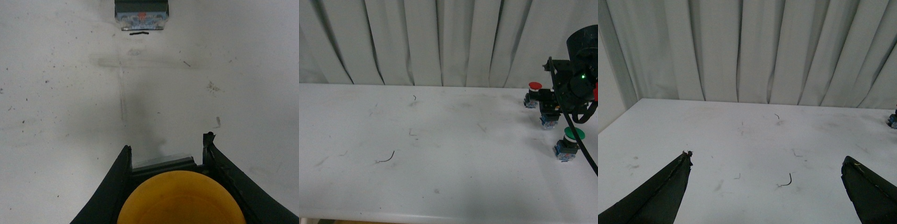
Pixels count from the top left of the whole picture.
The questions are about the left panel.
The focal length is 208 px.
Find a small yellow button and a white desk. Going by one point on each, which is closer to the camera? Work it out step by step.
Small yellow button: at (181, 197), depth ~ 6.0 cm
White desk: at (53, 104), depth ~ 15.1 cm
Compare the depths: 6.0 < 15.1
Answer: small yellow button
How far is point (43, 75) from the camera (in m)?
0.154
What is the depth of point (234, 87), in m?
0.151
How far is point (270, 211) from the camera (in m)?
0.061
